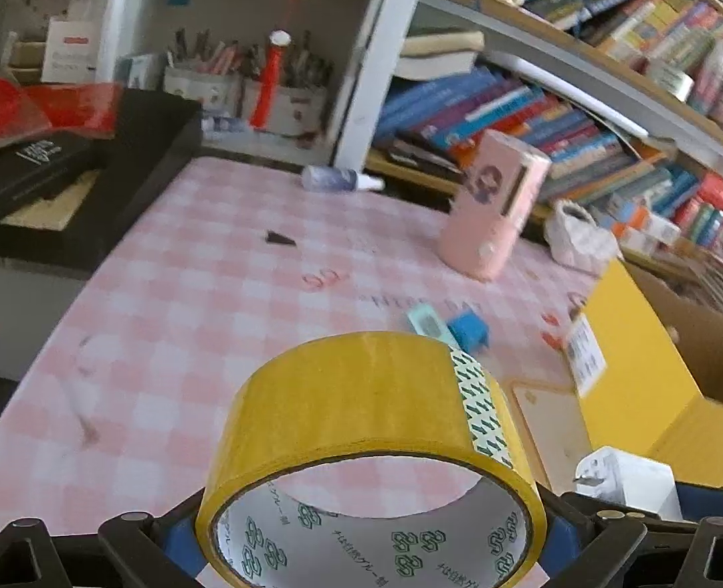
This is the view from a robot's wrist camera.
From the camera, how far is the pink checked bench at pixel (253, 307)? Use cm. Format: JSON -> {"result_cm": 40.9}
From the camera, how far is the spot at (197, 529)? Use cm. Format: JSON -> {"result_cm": 9.9}
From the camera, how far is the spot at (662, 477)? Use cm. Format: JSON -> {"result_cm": 19.8}
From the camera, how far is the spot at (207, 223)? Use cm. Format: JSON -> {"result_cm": 51.1}
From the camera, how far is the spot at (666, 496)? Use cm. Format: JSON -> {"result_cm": 19.2}
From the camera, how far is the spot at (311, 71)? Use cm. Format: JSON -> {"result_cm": 82.0}
